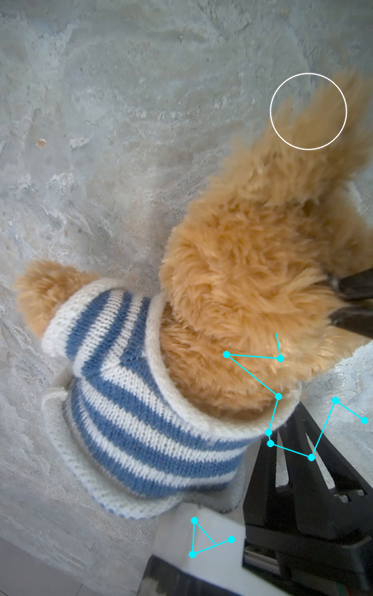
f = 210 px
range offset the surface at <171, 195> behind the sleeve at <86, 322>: 9.8 cm.
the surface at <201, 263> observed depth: 8.1 cm.
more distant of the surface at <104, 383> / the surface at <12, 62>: The surface at <12, 62>.
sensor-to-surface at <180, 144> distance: 17.8 cm.
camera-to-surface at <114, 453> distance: 9.5 cm.
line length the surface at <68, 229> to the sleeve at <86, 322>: 18.3 cm.
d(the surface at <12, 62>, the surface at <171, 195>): 18.4 cm.
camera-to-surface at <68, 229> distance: 22.5 cm.
